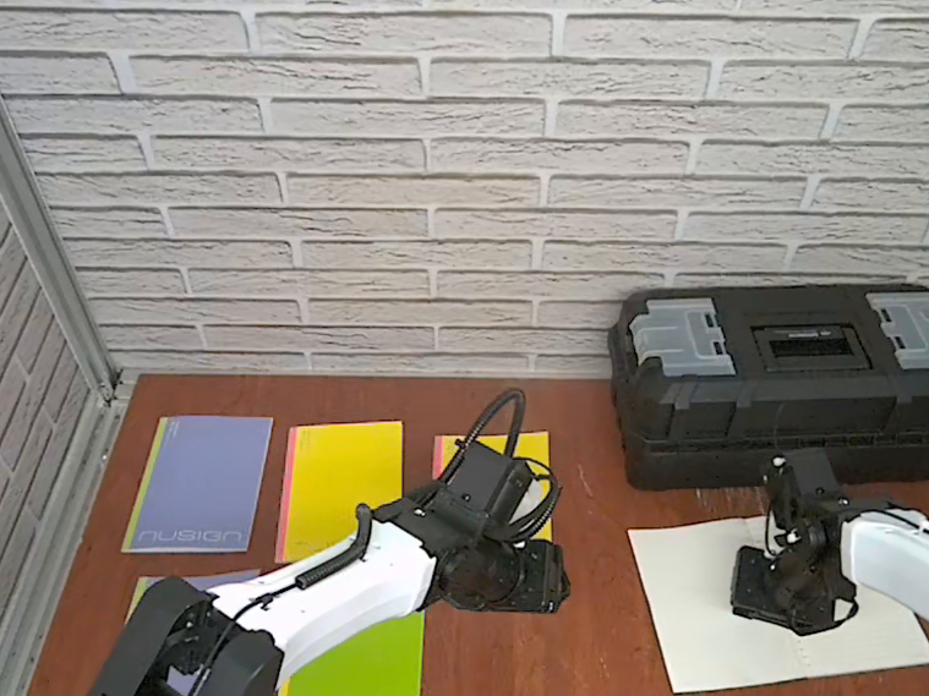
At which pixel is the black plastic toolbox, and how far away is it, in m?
(715, 384), 0.995 m
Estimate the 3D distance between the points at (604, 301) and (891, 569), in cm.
60.7
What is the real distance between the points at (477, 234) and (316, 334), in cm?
27.5
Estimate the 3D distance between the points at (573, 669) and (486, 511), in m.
0.309
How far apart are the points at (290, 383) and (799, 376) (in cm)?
67.1
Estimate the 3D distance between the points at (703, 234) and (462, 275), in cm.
30.6
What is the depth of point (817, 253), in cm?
111.6
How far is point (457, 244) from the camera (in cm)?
111.0
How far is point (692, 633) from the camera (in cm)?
98.3
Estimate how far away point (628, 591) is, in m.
1.022
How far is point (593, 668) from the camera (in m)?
0.962
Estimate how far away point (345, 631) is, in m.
0.591
